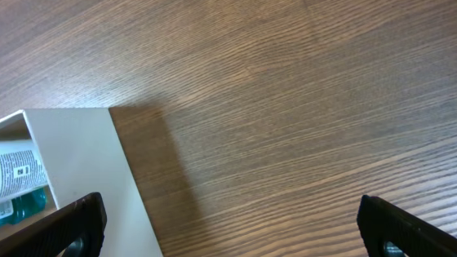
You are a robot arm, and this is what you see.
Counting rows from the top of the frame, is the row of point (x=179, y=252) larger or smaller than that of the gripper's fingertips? The row number is larger for point (x=179, y=252).
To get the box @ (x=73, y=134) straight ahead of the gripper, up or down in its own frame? In the tool frame, the vertical direction toward the box @ (x=73, y=134) is down.
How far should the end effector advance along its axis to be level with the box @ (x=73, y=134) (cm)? Around 13.6 cm to go.
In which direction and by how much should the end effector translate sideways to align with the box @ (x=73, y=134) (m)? 0.152 m to the left to line up with the box @ (x=73, y=134).
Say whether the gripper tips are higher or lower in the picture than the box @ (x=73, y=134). The gripper tips are lower in the picture.
